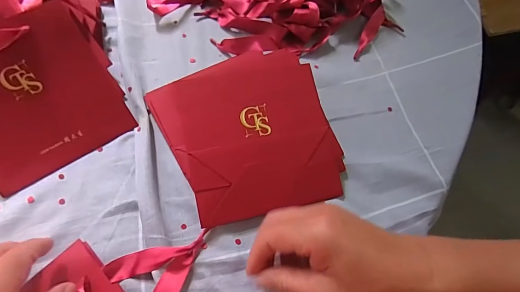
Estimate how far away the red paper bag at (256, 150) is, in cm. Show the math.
Endpoints: (217, 63), (273, 210)
Actual size ≈ 15.5 cm
Apparent size = sqrt((273 - 217)^2 + (210 - 63)^2) = 157 px
Focal length ≈ 320 px
Depth = focal length * actual size / apparent size = 320 * 15.5 / 157 = 31.6 cm
